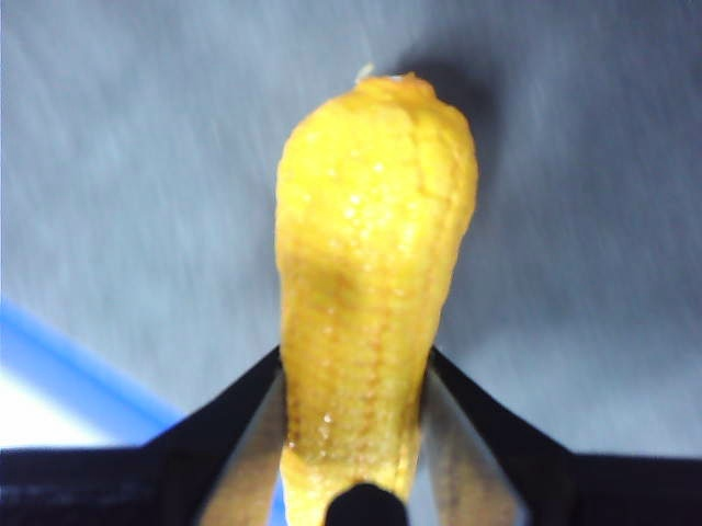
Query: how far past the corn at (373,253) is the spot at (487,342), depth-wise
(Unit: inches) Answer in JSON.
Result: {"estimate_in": 2.2}
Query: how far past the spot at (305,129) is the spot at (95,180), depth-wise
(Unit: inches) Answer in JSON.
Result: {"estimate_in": 1.7}
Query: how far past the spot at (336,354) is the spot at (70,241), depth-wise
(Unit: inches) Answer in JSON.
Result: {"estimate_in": 1.7}
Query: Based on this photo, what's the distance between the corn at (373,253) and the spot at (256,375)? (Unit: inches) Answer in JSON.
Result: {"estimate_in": 1.5}
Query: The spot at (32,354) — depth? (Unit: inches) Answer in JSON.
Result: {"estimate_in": 6.5}
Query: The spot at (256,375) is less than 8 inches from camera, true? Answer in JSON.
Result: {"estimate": true}
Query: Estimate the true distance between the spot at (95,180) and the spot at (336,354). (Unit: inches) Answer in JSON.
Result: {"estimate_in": 3.5}
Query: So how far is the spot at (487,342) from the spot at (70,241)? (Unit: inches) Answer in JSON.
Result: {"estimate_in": 5.0}
